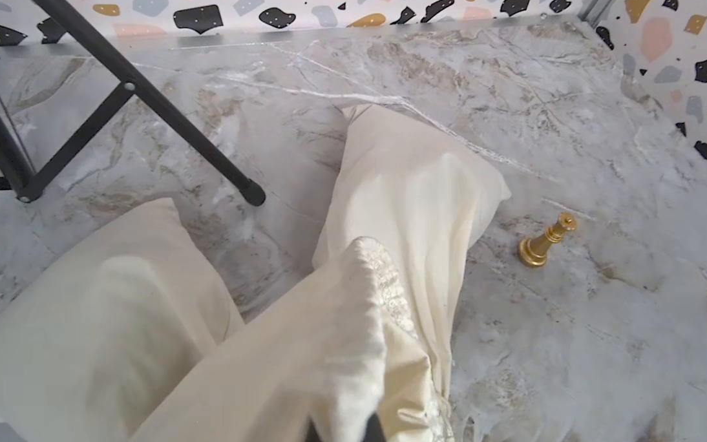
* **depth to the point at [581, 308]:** 17.6 in
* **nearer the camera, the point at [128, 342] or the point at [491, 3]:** the point at [128, 342]
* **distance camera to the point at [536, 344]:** 16.4 in
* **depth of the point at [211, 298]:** 11.7 in
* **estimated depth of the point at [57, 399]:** 9.7 in
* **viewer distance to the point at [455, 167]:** 13.3 in
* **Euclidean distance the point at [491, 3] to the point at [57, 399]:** 28.4 in
